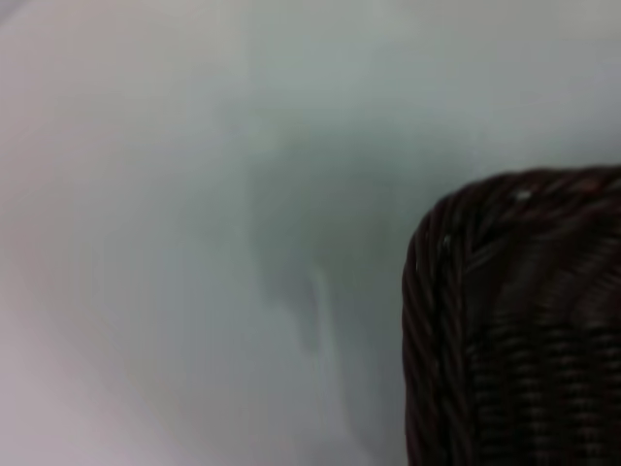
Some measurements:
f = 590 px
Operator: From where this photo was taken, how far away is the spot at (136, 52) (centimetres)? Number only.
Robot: 30.1
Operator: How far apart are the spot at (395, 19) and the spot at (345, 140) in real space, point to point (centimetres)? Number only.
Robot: 6.7
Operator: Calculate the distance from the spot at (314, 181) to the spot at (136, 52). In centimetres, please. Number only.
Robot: 11.3
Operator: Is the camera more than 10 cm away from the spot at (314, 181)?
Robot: Yes
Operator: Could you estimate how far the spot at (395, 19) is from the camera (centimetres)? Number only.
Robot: 29.7
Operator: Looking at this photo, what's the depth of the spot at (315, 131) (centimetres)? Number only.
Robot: 28.8
